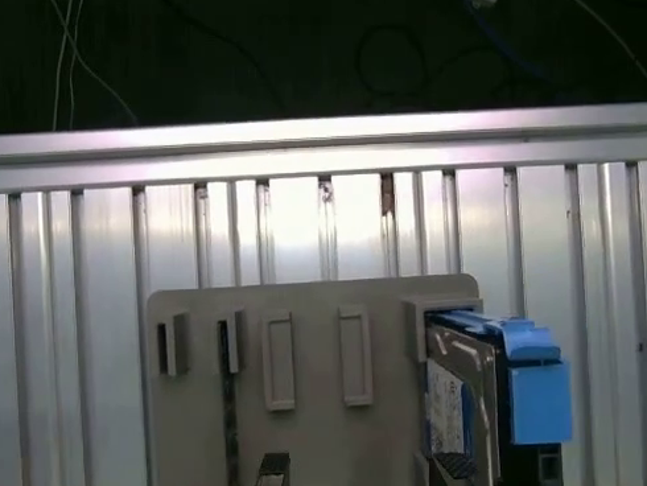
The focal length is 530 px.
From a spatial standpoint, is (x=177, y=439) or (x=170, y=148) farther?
(x=170, y=148)

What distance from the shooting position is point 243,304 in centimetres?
32.4

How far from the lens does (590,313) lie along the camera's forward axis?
0.332m

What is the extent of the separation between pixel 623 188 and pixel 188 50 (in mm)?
1063

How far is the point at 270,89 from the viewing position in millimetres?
1184

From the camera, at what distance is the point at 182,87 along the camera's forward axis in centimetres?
118.7

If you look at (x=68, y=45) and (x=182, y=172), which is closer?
(x=182, y=172)

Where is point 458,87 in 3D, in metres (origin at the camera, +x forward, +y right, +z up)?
(1.182, 0.301, 0.344)

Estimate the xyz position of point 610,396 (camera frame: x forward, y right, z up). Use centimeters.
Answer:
(32.9, 18.5, -9.9)

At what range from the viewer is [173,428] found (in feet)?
1.050

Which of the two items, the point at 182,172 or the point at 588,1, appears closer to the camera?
the point at 182,172

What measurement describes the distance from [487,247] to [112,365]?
0.251 meters

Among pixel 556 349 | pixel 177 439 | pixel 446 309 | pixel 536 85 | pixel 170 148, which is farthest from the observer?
pixel 536 85

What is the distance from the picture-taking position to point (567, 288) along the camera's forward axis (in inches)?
13.15

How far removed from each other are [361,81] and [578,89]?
48.9cm

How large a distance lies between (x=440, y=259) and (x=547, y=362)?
0.164 metres

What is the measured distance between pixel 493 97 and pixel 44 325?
3.553ft

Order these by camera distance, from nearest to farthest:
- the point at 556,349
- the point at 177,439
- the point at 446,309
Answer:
1. the point at 556,349
2. the point at 446,309
3. the point at 177,439

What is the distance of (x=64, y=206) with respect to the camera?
33.8cm

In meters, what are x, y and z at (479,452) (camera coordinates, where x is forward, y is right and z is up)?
(0.192, 0.059, -0.079)

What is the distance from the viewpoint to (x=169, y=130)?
13.40 inches

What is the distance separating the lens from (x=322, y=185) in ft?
1.133

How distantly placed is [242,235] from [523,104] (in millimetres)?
1026
